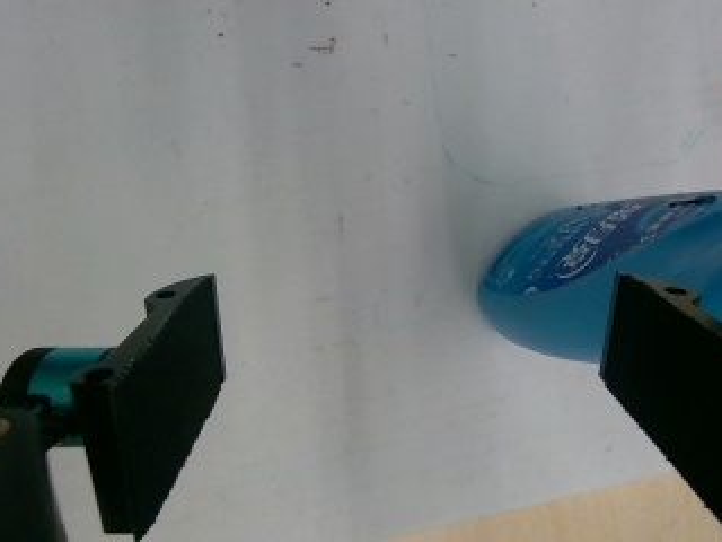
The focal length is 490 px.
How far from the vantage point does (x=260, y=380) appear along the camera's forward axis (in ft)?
0.865

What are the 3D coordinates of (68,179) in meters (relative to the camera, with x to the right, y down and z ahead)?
(-0.146, -0.046, 0.243)

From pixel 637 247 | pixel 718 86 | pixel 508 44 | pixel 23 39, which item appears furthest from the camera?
pixel 718 86

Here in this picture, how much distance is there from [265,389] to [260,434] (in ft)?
0.081

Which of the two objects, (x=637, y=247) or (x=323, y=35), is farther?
(x=323, y=35)

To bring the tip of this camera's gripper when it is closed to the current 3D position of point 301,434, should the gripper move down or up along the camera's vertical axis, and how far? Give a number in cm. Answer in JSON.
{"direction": "down", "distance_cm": 8.3}

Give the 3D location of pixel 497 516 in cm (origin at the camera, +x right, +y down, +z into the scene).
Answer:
(8.4, 15.2, 30.2)

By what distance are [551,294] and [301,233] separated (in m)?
0.130

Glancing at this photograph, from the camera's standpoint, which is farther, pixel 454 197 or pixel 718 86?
pixel 718 86

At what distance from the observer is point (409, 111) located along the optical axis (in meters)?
0.273

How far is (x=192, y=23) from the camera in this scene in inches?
9.88

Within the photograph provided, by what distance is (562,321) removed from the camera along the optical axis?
0.202 meters

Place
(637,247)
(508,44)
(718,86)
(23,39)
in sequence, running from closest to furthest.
(637,247), (23,39), (508,44), (718,86)

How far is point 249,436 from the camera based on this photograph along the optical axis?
264mm

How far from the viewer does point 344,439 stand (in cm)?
27.3

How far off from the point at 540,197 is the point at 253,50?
0.181m

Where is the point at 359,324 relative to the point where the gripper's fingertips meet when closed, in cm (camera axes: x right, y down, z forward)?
(-0.9, 2.3, 16.0)

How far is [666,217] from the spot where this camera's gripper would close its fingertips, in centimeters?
12.9

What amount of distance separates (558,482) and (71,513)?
27.4 centimetres

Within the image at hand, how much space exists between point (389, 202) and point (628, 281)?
0.186 meters

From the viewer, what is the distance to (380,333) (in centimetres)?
27.5

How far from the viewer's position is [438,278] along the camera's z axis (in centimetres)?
28.0

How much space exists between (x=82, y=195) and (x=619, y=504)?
0.377 meters

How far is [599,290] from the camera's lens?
0.607ft

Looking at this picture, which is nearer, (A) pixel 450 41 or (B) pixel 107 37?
(B) pixel 107 37

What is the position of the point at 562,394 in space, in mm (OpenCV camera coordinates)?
(123, 75, 298)

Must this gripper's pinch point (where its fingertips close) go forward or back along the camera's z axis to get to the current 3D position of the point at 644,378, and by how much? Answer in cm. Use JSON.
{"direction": "back", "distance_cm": 2.3}
